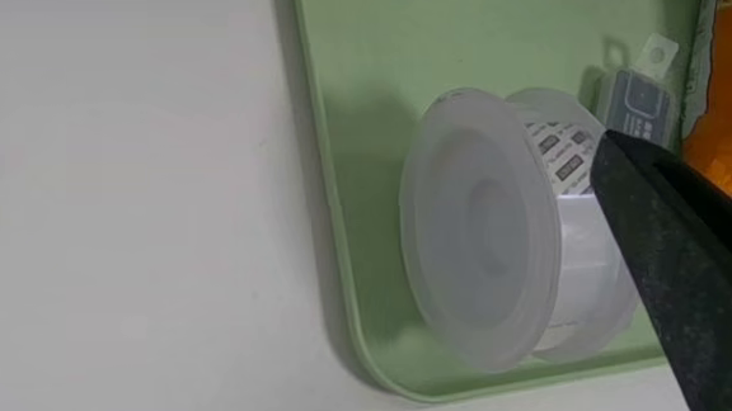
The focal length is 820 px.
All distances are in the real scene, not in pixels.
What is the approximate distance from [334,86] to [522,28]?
0.353 feet

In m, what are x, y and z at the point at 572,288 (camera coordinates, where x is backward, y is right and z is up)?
(-0.282, 0.065, -0.027)

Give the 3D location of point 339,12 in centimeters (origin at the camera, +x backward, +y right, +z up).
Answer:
(-38.3, -1.3, 9.1)

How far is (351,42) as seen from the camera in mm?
382

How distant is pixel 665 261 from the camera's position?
4.48 inches

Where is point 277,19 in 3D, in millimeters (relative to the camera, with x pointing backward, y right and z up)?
(-372, -41, 85)

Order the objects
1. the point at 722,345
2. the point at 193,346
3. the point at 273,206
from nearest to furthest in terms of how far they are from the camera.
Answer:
the point at 722,345 → the point at 193,346 → the point at 273,206

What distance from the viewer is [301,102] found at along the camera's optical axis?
368 millimetres

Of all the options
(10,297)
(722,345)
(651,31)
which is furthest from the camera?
(651,31)

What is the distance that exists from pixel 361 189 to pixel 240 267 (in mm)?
66

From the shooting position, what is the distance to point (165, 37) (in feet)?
1.144

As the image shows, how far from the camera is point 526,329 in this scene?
0.289 metres

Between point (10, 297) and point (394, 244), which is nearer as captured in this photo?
point (10, 297)

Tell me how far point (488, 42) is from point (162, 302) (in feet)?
0.669

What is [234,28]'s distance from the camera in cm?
36.3

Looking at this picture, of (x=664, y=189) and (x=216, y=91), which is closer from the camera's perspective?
(x=664, y=189)

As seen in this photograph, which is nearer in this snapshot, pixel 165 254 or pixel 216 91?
pixel 165 254

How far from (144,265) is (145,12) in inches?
4.44

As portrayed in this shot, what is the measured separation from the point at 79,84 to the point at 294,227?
0.110m

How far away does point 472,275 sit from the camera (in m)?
0.321

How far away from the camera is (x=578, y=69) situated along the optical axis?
428 millimetres

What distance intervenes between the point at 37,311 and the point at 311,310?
0.369ft

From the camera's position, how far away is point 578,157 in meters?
0.294
